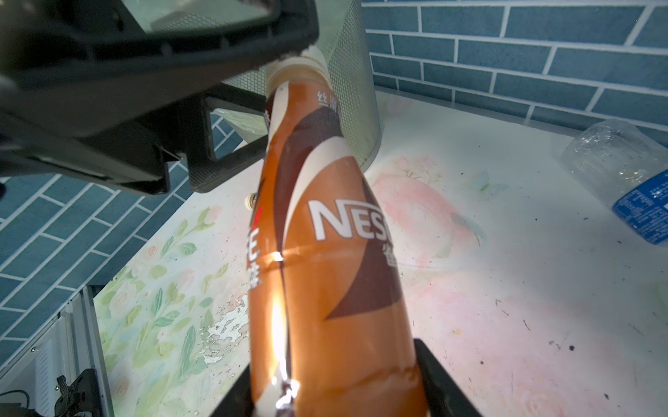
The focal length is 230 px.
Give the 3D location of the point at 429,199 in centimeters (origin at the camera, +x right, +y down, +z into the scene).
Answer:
(13.5, -2.7, 35.2)

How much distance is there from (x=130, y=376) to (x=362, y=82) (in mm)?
565

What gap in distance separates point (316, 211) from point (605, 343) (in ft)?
1.065

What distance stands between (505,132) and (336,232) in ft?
1.344

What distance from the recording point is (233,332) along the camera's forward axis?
359 mm

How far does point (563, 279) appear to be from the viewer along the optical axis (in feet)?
0.840

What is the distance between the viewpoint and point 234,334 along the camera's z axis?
0.358 metres

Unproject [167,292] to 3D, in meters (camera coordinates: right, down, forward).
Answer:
(-0.325, 0.131, 0.444)

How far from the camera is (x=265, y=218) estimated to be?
0.069 metres

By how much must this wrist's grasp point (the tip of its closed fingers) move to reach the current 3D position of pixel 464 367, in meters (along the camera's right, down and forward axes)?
(0.133, 0.098, 0.155)

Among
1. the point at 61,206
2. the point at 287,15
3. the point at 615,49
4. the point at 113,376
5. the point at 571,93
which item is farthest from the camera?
the point at 61,206

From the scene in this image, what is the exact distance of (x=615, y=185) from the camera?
0.280 m

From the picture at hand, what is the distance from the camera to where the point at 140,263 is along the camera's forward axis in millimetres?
508

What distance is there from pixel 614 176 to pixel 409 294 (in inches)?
11.09

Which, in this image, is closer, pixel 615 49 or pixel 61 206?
pixel 615 49

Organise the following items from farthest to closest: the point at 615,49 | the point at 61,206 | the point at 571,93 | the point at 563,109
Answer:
the point at 61,206 > the point at 563,109 > the point at 571,93 > the point at 615,49

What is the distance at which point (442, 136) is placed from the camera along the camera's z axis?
0.395 meters

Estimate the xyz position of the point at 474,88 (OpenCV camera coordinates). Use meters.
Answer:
(0.231, -0.210, 0.403)

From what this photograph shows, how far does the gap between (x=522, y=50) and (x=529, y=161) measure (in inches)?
5.58

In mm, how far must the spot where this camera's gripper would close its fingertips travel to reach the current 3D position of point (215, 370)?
343

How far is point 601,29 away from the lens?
0.260 metres

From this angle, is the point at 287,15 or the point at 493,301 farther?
the point at 493,301

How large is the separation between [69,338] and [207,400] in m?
0.393

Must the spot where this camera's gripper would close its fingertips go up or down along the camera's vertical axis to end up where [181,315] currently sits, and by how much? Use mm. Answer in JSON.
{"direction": "down", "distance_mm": 107}

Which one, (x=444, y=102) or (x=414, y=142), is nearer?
(x=414, y=142)

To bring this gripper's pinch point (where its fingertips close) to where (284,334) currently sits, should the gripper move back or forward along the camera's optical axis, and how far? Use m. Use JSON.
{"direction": "back", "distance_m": 0.037}

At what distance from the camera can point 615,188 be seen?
27.8 cm
